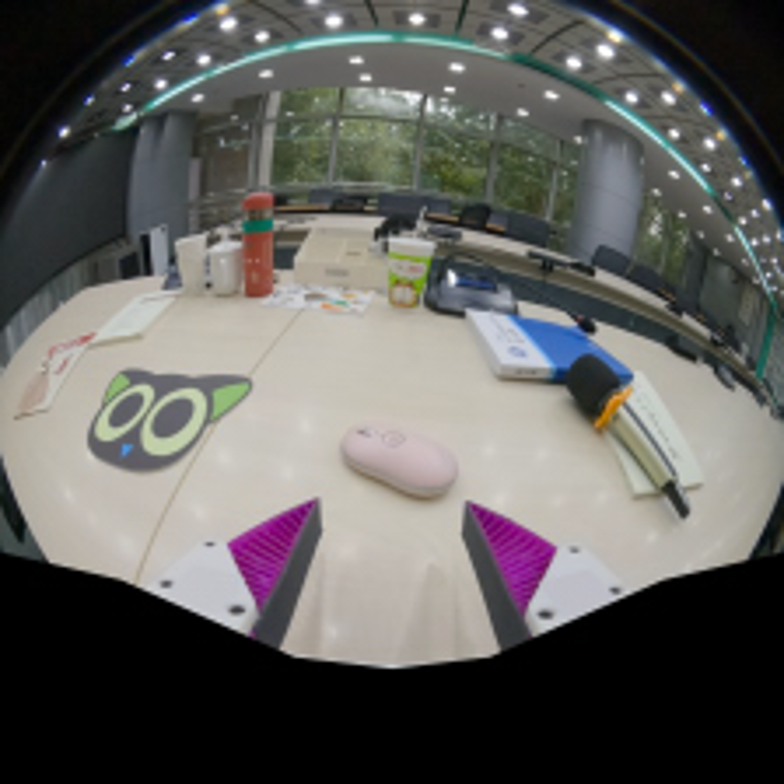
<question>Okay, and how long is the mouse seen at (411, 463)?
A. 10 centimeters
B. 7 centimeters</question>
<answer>A</answer>
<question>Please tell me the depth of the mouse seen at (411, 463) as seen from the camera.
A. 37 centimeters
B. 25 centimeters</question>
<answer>B</answer>
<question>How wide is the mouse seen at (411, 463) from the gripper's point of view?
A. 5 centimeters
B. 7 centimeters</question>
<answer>A</answer>
